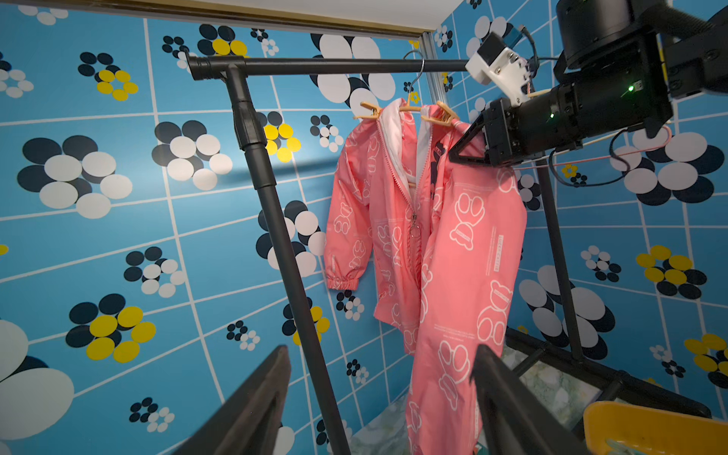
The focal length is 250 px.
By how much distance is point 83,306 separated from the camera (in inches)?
16.64

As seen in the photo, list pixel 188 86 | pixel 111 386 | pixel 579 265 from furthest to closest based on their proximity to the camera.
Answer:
pixel 579 265, pixel 188 86, pixel 111 386

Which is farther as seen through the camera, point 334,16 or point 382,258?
point 334,16

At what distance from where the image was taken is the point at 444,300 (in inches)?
12.34

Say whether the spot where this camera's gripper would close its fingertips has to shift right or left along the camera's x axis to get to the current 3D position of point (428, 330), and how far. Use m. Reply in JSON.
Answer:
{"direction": "right", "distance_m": 0.065}

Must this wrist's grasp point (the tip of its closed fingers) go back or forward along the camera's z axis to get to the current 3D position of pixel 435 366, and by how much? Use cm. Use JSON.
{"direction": "forward", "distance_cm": 21.7}

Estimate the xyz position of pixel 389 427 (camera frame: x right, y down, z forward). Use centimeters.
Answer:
(3.1, 47.2, 59.9)

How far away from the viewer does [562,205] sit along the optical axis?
2.052ft

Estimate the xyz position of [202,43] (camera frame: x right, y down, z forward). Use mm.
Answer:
(-366, -336, 534)

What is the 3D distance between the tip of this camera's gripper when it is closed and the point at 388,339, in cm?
67.7

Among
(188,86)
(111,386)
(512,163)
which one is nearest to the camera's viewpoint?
(512,163)

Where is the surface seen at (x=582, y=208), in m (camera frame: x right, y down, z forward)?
(0.478, -0.012, 0.590)

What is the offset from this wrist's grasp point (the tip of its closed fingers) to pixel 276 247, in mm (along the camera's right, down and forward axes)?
(-119, -13, 210)

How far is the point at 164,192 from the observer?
1.587ft

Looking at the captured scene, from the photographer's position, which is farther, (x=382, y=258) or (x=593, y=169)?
(x=593, y=169)

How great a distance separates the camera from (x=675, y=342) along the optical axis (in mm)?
511

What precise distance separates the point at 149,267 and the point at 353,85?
608 mm

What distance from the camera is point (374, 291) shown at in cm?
69.9

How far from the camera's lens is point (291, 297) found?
31.1cm

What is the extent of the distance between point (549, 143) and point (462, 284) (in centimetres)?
17.4

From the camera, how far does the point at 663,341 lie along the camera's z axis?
526 millimetres

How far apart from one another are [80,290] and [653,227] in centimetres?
104.0

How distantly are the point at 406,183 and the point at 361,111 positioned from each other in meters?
0.38

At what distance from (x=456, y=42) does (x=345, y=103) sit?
376 mm

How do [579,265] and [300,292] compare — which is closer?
[300,292]

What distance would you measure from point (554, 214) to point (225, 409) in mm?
662

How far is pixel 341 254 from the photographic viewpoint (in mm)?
600
